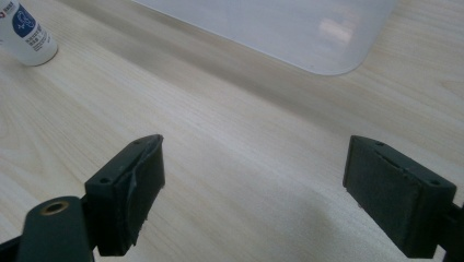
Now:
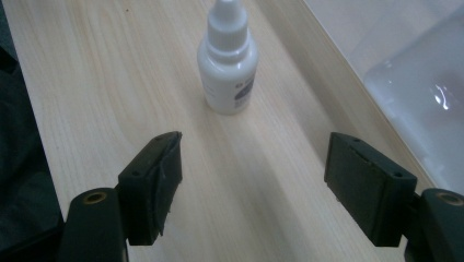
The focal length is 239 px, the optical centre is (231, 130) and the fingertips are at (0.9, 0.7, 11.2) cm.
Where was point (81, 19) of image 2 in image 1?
out of view
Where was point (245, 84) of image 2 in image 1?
[11, 10]
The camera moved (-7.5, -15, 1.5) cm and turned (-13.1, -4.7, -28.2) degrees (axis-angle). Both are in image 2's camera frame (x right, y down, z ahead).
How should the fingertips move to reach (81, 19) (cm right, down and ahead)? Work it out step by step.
Same point in image 1: out of view, so can't triangulate
Depth by eye: about 17.9 cm
Right of the camera: about -11.4 cm
Down from the camera: about -8.5 cm
From the fingertips = (right, down, depth) - fingertips = (-11.4, -8.5, 17.9) - (0.9, 0.7, 11.2) = (-12.3, -9.2, 6.7) cm
Between the fingers? no
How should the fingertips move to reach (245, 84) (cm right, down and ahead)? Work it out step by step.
Same point in image 1: (11, 10)
Lens distortion: small
With the camera's turn undone = (11, 10) rotated by (13.1, 4.7, 28.2) degrees = (109, -162)
Disparity in y = -162 - 84 = -246 px
Pixels from centre = -162 - 130 = -292 px
Depth = (focal length * move down - pixels from centre * move ahead) / disparity = (239 * (-15) - (-292) * 1.5) / (-246) = (-3585 - (-438)) / (-246) = -3147 / (-246) = 12.8 cm
Right of the camera = (x - centre x) * depth / focal length = (245 - 231) * 12.8 / 239 = 0.7 cm
Down from the camera = (y - centre y) * depth / focal length = (84 - 130) * 12.8 / 239 = -2.5 cm
From the fingertips = (right, down, depth) - fingertips = (0.7, -2.5, 12.8) - (0.9, 0.7, 11.2) = (-0.2, -3.2, 1.6) cm
Between the fingers? no
